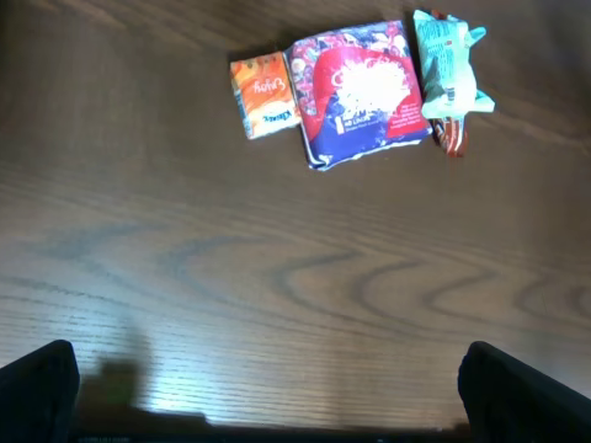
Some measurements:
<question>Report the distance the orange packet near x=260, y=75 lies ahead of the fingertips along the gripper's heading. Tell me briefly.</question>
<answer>The axial distance from the jaws to the orange packet near x=260, y=75 is 337 mm.</answer>
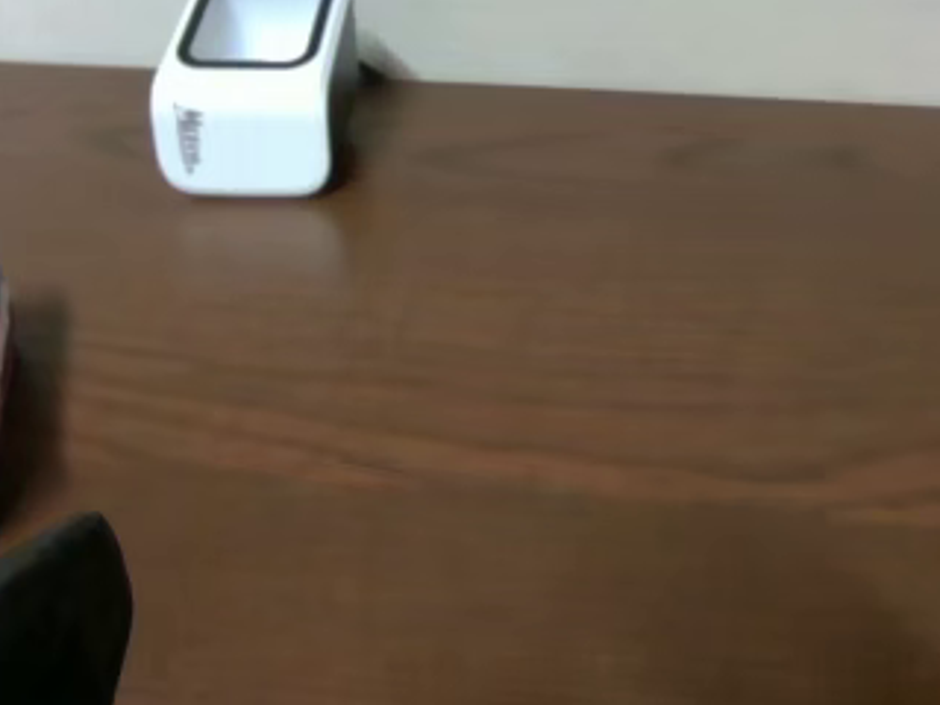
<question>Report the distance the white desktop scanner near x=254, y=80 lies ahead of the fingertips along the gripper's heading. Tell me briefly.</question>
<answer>The axial distance from the jaws to the white desktop scanner near x=254, y=80 is 380 mm.</answer>
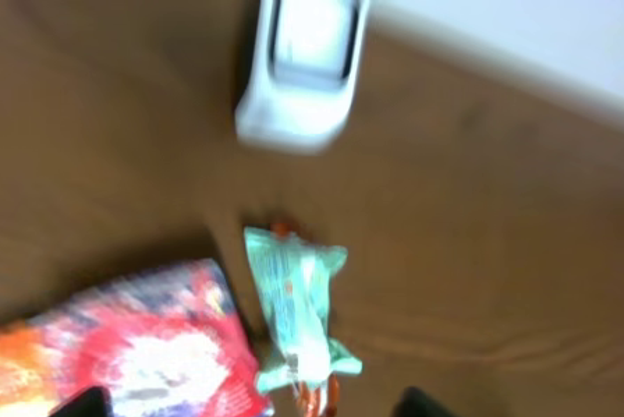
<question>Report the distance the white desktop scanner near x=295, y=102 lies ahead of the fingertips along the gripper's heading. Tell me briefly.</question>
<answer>The axial distance from the jaws to the white desktop scanner near x=295, y=102 is 298 mm.</answer>
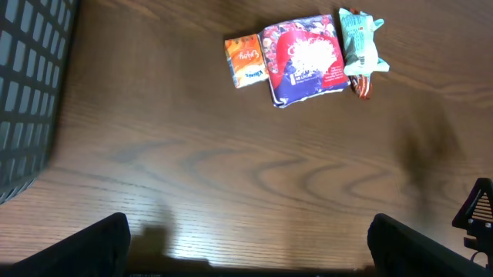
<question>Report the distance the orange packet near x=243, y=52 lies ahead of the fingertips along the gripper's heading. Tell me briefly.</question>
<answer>The axial distance from the jaws to the orange packet near x=243, y=52 is 336 mm.</answer>
